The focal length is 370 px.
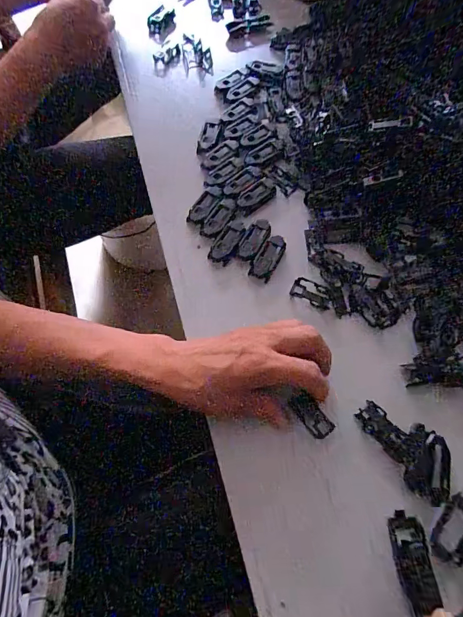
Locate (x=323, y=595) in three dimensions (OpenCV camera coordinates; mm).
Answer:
(66, 208, 277)

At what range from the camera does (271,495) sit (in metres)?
0.307

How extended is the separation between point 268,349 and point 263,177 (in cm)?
21.9

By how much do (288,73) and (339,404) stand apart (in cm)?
42.0

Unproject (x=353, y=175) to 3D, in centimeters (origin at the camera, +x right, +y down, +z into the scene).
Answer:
(12.7, -13.9, 38.6)

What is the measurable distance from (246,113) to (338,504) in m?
0.428

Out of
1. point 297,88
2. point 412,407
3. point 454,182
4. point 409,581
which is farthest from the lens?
point 297,88

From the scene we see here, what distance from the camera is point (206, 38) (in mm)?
519

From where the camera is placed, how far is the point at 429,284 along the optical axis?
360 mm

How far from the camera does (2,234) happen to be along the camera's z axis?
613mm

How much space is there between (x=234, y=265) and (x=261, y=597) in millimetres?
275

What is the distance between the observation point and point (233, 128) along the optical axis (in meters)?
0.438

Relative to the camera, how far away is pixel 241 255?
1.230 feet

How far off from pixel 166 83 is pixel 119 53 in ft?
0.290

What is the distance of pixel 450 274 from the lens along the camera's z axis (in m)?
0.363

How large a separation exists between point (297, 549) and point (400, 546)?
76 mm

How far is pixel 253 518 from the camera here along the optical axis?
0.302 metres

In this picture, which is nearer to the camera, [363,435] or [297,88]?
[363,435]

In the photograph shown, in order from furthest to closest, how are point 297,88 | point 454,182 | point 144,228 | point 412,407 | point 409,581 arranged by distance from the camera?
point 144,228 → point 297,88 → point 454,182 → point 412,407 → point 409,581

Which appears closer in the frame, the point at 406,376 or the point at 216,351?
the point at 216,351

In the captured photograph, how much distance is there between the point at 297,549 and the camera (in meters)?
0.293

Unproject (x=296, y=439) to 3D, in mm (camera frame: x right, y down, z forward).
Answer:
(54, 110, 316)
